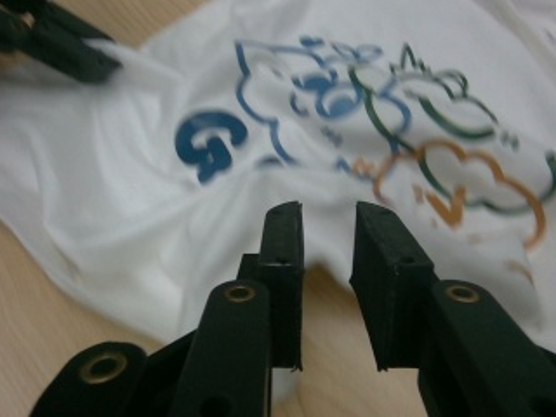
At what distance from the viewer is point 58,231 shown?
0.185 metres

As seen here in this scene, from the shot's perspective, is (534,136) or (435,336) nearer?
(435,336)

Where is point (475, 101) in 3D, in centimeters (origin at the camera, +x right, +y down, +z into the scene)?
(11.6, -6.3, 21.7)

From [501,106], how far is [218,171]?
0.171 metres

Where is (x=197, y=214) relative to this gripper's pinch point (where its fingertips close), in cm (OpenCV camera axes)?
(-5.2, -0.3, 7.2)

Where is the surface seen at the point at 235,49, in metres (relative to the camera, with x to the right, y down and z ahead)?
(-0.026, -0.097, 0.231)

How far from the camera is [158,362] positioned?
62mm

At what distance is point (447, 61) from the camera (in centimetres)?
23.1

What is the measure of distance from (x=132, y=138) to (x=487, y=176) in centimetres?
19.1

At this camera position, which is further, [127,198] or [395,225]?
[127,198]

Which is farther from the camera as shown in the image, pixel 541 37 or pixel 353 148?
pixel 541 37

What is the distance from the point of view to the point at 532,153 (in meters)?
0.205

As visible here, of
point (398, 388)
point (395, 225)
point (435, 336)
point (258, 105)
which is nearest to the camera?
point (435, 336)

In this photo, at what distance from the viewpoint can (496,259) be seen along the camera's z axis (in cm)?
18.1

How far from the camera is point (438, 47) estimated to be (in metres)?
0.235

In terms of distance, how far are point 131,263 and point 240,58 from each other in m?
0.134

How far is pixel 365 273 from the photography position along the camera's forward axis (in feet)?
0.287

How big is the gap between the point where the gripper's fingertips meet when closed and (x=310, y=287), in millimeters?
71

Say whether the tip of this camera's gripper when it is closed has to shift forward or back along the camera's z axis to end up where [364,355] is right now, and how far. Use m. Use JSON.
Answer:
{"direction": "forward", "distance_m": 0.053}

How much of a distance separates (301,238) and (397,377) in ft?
0.352

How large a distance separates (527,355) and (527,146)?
19.5 centimetres

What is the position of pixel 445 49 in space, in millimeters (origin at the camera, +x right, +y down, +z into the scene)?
(107, -101, 235)

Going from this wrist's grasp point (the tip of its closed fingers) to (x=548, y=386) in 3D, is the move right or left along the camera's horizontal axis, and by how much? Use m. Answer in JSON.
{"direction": "right", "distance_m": 0.021}

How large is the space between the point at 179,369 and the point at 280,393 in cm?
11.0

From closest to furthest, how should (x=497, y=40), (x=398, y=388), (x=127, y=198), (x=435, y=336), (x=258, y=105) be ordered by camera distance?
(x=435, y=336)
(x=398, y=388)
(x=127, y=198)
(x=258, y=105)
(x=497, y=40)

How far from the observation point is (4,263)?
0.179m

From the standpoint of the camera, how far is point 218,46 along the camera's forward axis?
231 millimetres
